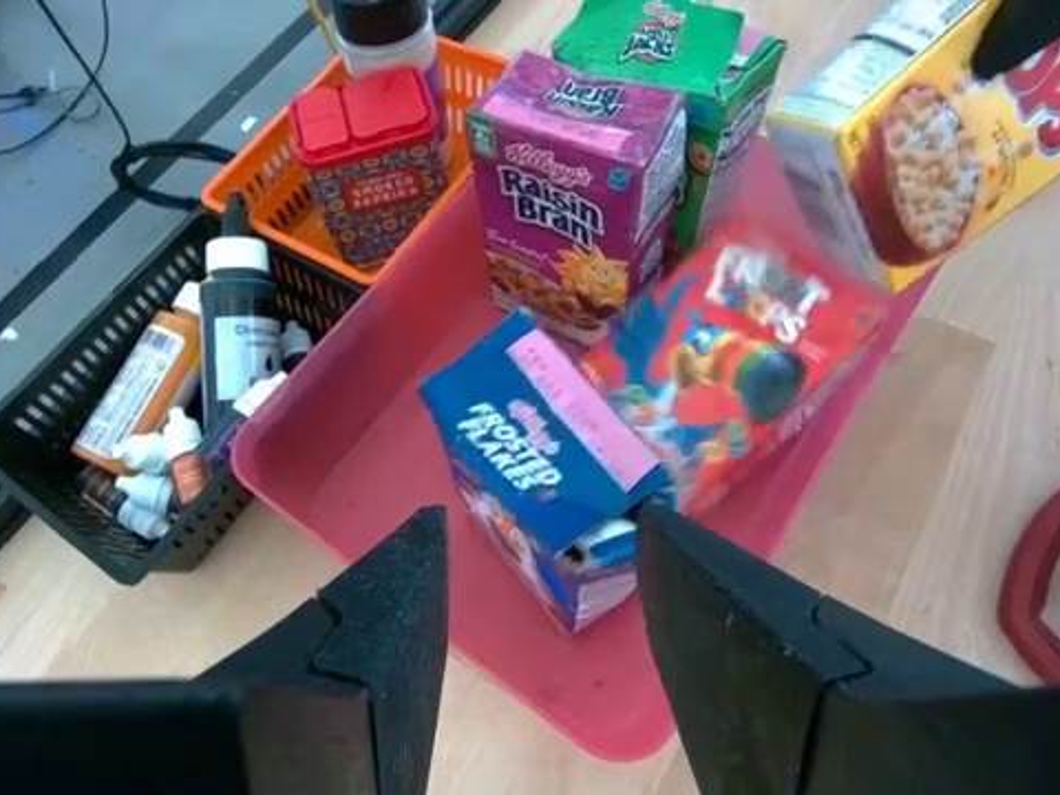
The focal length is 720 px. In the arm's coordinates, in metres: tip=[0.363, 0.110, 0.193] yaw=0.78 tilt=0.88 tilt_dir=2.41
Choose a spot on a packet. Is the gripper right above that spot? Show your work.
Packet: at (557, 467)
Where the gripper would land: (536, 705)
Gap right in the picture ≈ 0.008 m
Gap up in the picture ≈ 0.046 m
Picture right, in the arm's axes = (cos(yaw), sin(yaw)) = (cos(0.78), sin(0.78)) = (0.711, 0.703)
Picture up, in the arm's axes = (-sin(yaw), cos(yaw)) = (-0.703, 0.711)
Move = gap right × picture right + gap up × picture up = 0.008 × (0.711, 0.703) + 0.046 × (-0.703, 0.711) = (-0.027, 0.038) m
Target = tip + move = (0.363, 0.110) + (-0.027, 0.038) = (0.336, 0.148) m
Distance to move = √((-0.027)² + 0.038²) = 0.047 m
Lined up (within 0.02 m)? 0.047 ≥ 0.02, so no
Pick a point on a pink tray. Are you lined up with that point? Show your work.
Pink tray: at (341, 460)
Where the gripper would land: (536, 705)
Gap right in the picture ≈ -0.086 m
Gap up in the picture ≈ 0.106 m
Picture right, in the arm's axes = (cos(yaw), sin(yaw)) = (cos(0.78), sin(0.78)) = (0.711, 0.703)
Picture up, in the arm's axes = (-sin(yaw), cos(yaw)) = (-0.703, 0.711)
Move = gap right × picture right + gap up × picture up = -0.086 × (0.711, 0.703) + 0.106 × (-0.703, 0.711) = (-0.136, 0.015) m
Target = tip + move = (0.363, 0.110) + (-0.136, 0.015) = (0.227, 0.125) m
Distance to move = √((-0.136)² + 0.015²) = 0.137 m
Lined up (within 0.02 m)? 0.137 ≥ 0.02, so no
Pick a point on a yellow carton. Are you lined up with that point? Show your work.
Yellow carton: at (919, 146)
Where the gripper would land: (536, 705)
Gap right in the picture ≈ 0.129 m
Gap up in the picture ≈ 0.147 m
Picture right, in the arm's axes = (cos(yaw), sin(yaw)) = (cos(0.78), sin(0.78)) = (0.711, 0.703)
Picture up, in the arm's axes = (-sin(yaw), cos(yaw)) = (-0.703, 0.711)
Move = gap right × picture right + gap up × picture up = 0.129 × (0.711, 0.703) + 0.147 × (-0.703, 0.711) = (-0.012, 0.195) m
Target = tip + move = (0.363, 0.110) + (-0.012, 0.195) = (0.351, 0.305) m
Distance to move = √((-0.012)² + 0.195²) = 0.195 m
Lined up (within 0.02 m)? 0.195 ≥ 0.02, so no
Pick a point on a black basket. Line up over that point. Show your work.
Black basket: at (20, 438)
Where the gripper would land: (536, 705)
Gap right in the picture ≈ -0.224 m
Gap up in the picture ≈ 0.106 m
Picture right, in the arm's axes = (cos(yaw), sin(yaw)) = (cos(0.78), sin(0.78)) = (0.711, 0.703)
Picture up, in the arm's axes = (-sin(yaw), cos(yaw)) = (-0.703, 0.711)
Move = gap right × picture right + gap up × picture up = -0.224 × (0.711, 0.703) + 0.106 × (-0.703, 0.711) = (-0.234, -0.082) m
Target = tip + move = (0.363, 0.110) + (-0.234, -0.082) = (0.129, 0.028) m
Distance to move = √((-0.234)² + (-0.082)²) = 0.248 m
Lined up already (within 0.02 m)? 0.248 ≥ 0.02, so no
